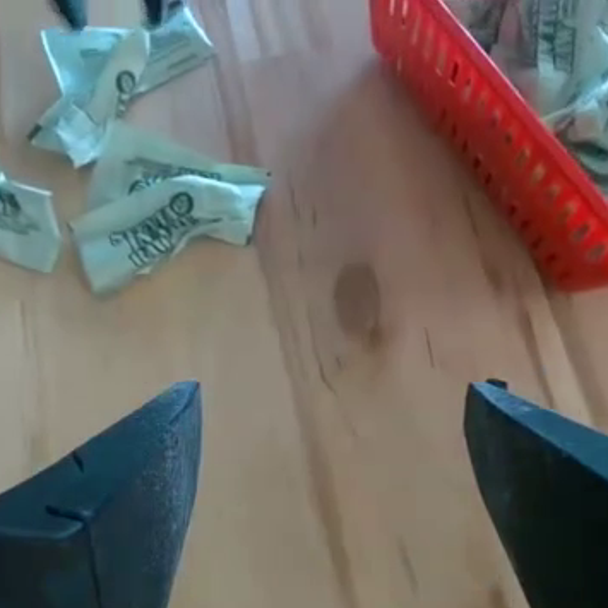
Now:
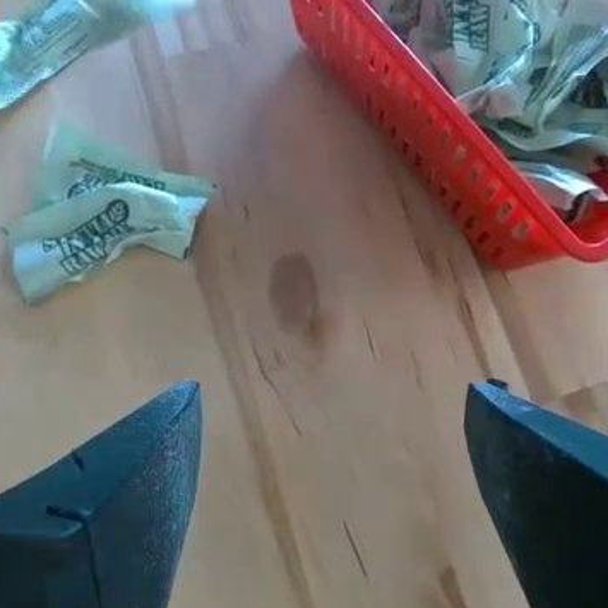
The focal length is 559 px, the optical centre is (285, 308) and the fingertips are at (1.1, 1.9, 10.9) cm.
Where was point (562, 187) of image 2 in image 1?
out of view
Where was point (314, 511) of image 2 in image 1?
[366, 517]
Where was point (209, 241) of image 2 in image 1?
[272, 237]
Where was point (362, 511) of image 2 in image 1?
[414, 520]
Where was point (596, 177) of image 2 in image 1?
out of view
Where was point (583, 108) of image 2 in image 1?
out of view
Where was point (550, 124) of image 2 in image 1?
out of view
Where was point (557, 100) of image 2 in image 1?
out of view
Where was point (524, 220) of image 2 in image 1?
[602, 241]
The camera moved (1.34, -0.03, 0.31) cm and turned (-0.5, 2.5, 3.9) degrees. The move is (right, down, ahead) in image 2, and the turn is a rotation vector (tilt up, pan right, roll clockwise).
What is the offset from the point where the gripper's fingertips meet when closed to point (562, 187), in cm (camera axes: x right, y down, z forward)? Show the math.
In image 1: out of view, so can't triangulate
Estimated depth ≈ 15.6 cm
Right of the camera = (x − centre x) × depth / focal length = (562 − 285) × 15.6 / 559 = 7.7 cm
Down from the camera = (y − centre y) × depth / focal length = (187 − 308) × 15.6 / 559 = -3.4 cm
Offset = (right, down, depth) − fingertips = (7.7, -3.4, 15.6) − (1.1, 1.9, 10.9) = (6.6, -5.3, 4.7) cm
Between the fingers? no
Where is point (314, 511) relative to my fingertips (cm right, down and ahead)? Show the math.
In image 1: (366, 517)
Lens distortion: small
Without the rotation = (366, 517) rotated by (0.5, -2.5, -3.9) degrees = (355, 505)
Disparity in x = 355 − 314 = 41 px
Pixels from centre = 355 − 285 = 70 px
Depth = (focal length × move right − pixels from centre × move ahead) / disparity = (559 × 1.34 − 70 × 0.31) / 41 = (749.06 − 21.7) / 41 = 727.36 / 41 = 17.7 cm
Right of the camera = (x − centre x) × depth / focal length = (314 − 285) × 17.7 / 559 = 0.9 cm
Down from the camera = (y − centre y) × depth / focal length = (511 − 308) × 17.7 / 559 = 6.4 cm
Offset = (right, down, depth) − fingertips = (0.9, 6.4, 17.7) − (1.1, 1.9, 10.9) = (-0.2, 4.5, 6.8) cm
Between the fingers? no
